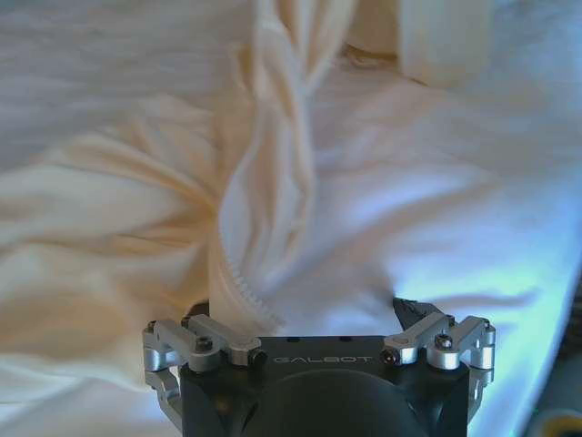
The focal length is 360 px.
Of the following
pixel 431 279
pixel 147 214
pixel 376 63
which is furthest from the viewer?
pixel 376 63

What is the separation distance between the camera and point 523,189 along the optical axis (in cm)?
25.8

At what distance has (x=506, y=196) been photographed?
254 mm

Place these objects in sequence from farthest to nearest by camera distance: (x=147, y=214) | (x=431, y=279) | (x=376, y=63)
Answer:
1. (x=376, y=63)
2. (x=147, y=214)
3. (x=431, y=279)

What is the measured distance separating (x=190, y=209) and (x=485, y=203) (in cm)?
21.6

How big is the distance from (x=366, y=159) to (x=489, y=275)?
126 mm

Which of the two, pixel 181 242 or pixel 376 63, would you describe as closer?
pixel 181 242

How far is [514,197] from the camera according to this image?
0.25 meters

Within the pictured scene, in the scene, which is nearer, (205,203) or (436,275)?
(436,275)

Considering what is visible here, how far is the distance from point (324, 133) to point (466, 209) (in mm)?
138

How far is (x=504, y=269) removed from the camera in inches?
9.18

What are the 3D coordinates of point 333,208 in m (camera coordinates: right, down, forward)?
(0.029, -0.010, 0.260)

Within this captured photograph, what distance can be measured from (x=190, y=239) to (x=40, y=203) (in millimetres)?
113

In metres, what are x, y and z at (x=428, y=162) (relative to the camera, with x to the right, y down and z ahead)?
(0.108, -0.048, 0.284)

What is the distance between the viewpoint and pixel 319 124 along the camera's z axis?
1.083 ft

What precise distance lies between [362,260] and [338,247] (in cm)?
1.9

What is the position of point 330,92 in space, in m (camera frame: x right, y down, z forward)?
(0.038, -0.133, 0.363)

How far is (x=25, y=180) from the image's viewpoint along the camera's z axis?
259 mm

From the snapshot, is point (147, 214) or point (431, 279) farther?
point (147, 214)

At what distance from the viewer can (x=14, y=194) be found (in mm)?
256

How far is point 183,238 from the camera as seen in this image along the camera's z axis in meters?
0.26

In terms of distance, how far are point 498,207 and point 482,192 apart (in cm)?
1.6

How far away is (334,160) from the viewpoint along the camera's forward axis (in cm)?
29.6
